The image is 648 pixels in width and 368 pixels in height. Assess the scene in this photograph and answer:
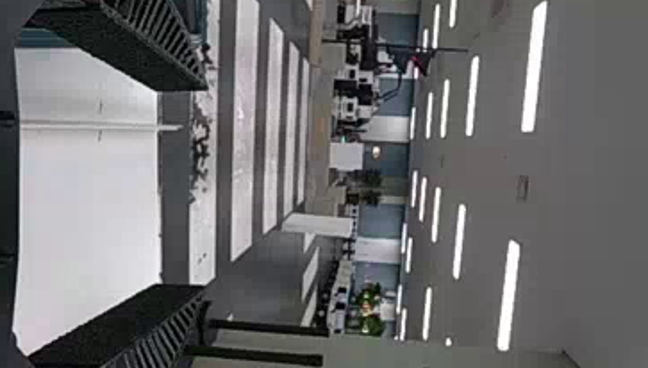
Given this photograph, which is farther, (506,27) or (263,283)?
(506,27)

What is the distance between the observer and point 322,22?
20.870 ft

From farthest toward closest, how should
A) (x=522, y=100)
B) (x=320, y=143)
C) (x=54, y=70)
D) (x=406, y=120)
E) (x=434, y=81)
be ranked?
(x=406, y=120), (x=434, y=81), (x=320, y=143), (x=522, y=100), (x=54, y=70)

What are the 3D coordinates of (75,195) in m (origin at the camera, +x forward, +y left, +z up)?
(0.499, 0.311, -0.015)

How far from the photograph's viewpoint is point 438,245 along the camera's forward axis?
794.7cm

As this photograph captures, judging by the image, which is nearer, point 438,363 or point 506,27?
point 438,363

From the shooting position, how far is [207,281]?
9.196 feet

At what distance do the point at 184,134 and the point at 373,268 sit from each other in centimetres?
1205.7

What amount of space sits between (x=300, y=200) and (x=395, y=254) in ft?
26.168

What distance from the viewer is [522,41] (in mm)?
4193

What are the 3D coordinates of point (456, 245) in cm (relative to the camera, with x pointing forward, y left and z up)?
(646.1, -225.1, -105.0)

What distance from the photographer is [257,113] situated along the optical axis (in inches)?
147.01

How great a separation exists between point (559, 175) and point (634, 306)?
1.273 m

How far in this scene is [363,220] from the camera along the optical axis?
13701mm

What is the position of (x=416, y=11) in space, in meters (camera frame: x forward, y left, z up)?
(12.949, -3.151, 5.831)

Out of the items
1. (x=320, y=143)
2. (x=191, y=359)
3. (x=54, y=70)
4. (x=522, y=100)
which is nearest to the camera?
(x=54, y=70)

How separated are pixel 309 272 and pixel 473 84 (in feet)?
15.077

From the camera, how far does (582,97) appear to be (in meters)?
2.871

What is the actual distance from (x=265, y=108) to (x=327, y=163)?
407.0 centimetres

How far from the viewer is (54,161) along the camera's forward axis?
464mm

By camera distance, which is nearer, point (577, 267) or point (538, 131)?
point (577, 267)

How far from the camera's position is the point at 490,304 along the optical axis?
4.616 meters

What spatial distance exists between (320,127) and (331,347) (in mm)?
5011
